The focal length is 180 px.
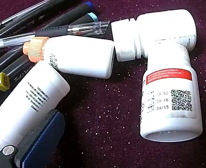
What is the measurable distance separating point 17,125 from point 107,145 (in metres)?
0.057

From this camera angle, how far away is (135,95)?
0.122 meters

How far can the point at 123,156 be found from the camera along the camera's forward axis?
104 mm

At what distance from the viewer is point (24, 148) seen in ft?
0.246

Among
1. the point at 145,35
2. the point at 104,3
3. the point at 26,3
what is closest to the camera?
the point at 145,35

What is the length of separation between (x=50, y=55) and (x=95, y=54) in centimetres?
3.2

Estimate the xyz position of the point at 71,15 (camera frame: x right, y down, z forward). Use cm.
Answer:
(-3.1, -6.2, 15.7)

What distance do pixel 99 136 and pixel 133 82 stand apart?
46 mm

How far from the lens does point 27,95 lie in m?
0.101

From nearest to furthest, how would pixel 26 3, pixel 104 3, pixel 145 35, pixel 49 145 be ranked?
pixel 49 145
pixel 145 35
pixel 104 3
pixel 26 3

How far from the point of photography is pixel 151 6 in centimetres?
16.4

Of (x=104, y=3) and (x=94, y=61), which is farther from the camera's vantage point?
(x=104, y=3)

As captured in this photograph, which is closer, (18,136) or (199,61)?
(18,136)

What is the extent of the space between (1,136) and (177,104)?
0.103 m

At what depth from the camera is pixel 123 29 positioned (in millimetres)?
118

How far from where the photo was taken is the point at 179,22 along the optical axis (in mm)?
108

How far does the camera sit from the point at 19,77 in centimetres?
13.7

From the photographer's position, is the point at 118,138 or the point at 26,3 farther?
the point at 26,3

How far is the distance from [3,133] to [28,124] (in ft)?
0.058

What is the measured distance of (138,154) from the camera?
0.103m

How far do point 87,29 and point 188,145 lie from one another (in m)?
0.108

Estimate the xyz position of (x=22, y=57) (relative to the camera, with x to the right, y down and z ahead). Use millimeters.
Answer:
(-69, -20, 139)

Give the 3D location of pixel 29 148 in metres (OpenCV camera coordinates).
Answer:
(-0.036, 0.031, 0.075)
